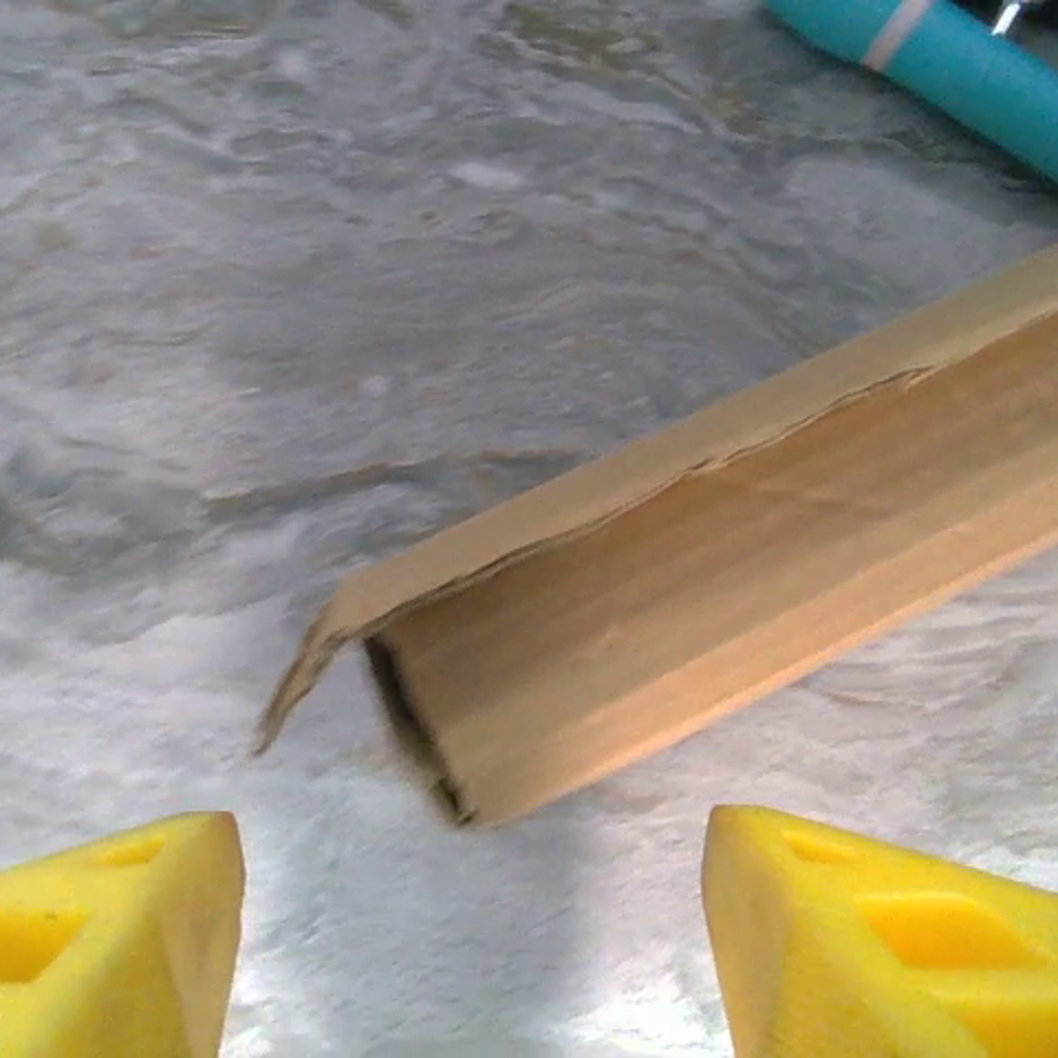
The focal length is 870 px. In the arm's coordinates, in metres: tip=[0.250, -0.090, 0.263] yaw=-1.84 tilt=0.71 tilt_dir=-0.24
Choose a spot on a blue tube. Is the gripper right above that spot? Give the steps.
Blue tube: at (966, 71)
Where the gripper would land: (478, 814)
Offset right in the image ≈ 0.210 m
Offset up in the image ≈ 0.295 m
Image right, in the arm's axes = (cos(yaw), sin(yaw)) = (cos(-1.84), sin(-1.84)) = (-0.266, -0.964)
Image up, in the arm's axes = (-sin(yaw), cos(yaw)) = (0.964, -0.266)
Move = offset right · image right + offset up · image up = 0.210 · (-0.266, -0.964) + 0.295 · (0.964, -0.266) = (0.229, -0.281) m
New position = tip + move = (0.250, -0.090) + (0.229, -0.281) = (0.479, -0.371) m
Distance to move = √(0.229² + (-0.281)²) = 0.362 m
Lined up (within 0.02 m)? 0.362 ≥ 0.02, so no
